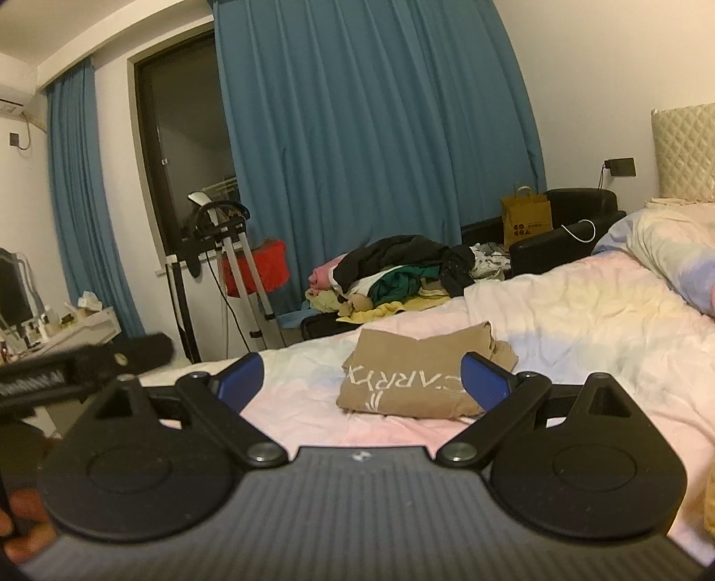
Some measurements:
- Would you say pixel x=324, y=275 or pixel x=409, y=385 is farther from the camera?
- Pixel x=324, y=275 is the more distant one.
- I'd like the distance from the camera to pixel x=363, y=106.
- I'd say 1.59 metres.
- Where along the depth axis is pixel x=133, y=102, counting from the camera?
- About 1.51 metres.
- How far does pixel x=261, y=183 sit from pixel x=133, y=102?
- Around 1.13 metres.
- what depth is pixel x=499, y=89 at
- Close to 1.63 metres.
